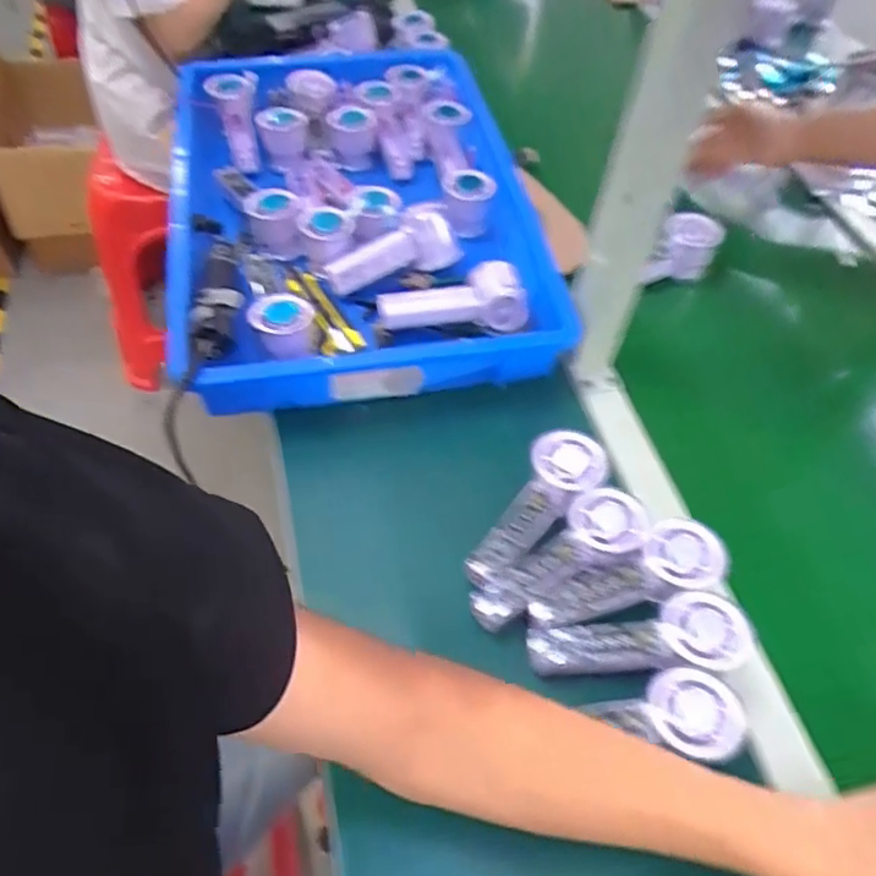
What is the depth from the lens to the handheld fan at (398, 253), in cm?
74.2
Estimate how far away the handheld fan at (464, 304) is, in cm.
70.0
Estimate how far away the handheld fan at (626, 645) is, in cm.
49.2
